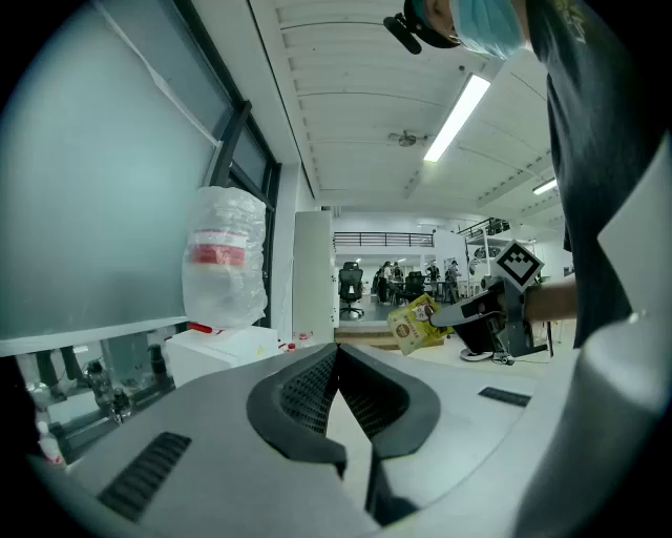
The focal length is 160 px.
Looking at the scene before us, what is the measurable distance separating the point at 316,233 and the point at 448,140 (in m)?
1.797

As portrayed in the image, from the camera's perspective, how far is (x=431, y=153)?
1.481 metres

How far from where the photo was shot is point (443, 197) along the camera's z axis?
2.992 m

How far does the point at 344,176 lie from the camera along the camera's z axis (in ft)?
8.405

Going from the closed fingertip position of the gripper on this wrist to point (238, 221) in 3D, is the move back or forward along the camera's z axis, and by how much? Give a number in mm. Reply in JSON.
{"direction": "forward", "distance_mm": 292}

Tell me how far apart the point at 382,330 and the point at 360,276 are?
1213mm

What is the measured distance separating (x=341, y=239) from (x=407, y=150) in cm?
562.1

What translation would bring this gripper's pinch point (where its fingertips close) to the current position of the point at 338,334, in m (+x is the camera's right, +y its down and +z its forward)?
(0.033, 1.041, 2.393)

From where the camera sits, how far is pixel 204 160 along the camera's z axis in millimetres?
700

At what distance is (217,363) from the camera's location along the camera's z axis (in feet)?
0.981

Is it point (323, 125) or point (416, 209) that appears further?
point (416, 209)

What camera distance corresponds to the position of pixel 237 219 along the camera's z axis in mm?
399

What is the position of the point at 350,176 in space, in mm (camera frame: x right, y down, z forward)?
(248, -1642, 2565)

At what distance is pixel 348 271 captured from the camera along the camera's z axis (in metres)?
3.385

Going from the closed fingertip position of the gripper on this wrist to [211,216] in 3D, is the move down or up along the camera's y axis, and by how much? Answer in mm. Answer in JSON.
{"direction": "up", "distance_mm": 196}

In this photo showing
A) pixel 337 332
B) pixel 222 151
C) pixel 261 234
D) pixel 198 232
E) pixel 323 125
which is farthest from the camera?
pixel 337 332

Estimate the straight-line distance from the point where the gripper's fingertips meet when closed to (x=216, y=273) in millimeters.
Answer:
400

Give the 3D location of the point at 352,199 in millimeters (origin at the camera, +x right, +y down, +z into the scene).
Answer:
(329, -1422, 3070)

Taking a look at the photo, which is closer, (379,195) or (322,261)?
(322,261)

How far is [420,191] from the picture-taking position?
290.5 cm

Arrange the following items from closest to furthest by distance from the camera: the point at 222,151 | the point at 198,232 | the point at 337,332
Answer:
the point at 198,232
the point at 222,151
the point at 337,332

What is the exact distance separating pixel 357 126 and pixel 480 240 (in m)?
3.331

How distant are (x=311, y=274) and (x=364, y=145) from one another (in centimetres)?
188.6

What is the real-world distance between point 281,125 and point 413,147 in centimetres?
172.7

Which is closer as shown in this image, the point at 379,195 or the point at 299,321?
the point at 299,321

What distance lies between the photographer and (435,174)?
7.576 ft

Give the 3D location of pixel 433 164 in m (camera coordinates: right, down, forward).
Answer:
(1.557, -1.677, 2.040)
